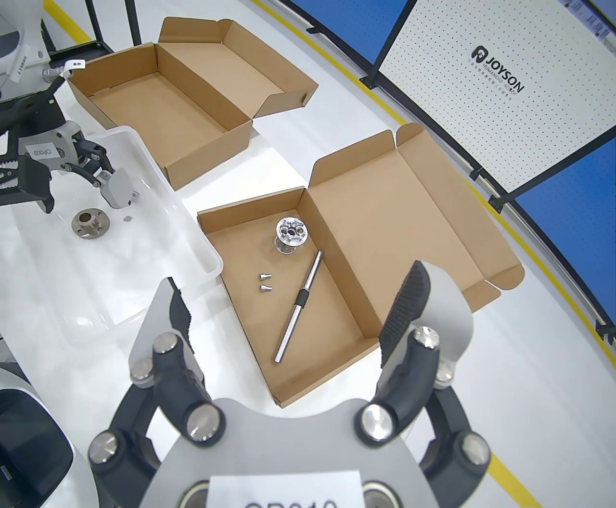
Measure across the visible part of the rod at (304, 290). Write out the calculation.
Real size: about 21.2 cm
Endpoints: (277, 362), (320, 250)
Size in the image = sqrt((320 - 277)^2 + (362 - 250)^2) = 120 px
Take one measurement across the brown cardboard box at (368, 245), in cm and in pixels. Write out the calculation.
Real size: about 49.0 cm
Endpoints: (236, 312), (472, 194)
Size in the image = sqrt((472 - 236)^2 + (312 - 194)^2) = 264 px
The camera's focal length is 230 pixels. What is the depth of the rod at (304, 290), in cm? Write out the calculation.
Depth = focal length * real size / size in the image = 230 * 21.2 / 120 = 40.6 cm
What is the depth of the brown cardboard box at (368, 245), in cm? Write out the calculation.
Depth = focal length * real size / size in the image = 230 * 49.0 / 264 = 42.7 cm
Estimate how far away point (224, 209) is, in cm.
39.5
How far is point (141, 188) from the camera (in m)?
0.423
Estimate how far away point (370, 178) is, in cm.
45.4
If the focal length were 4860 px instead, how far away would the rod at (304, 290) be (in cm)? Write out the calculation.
Depth = focal length * real size / size in the image = 4860 * 21.2 / 120 = 858.6 cm
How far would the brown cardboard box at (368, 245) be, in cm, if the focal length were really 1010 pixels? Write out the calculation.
Depth = focal length * real size / size in the image = 1010 * 49.0 / 264 = 187.5 cm
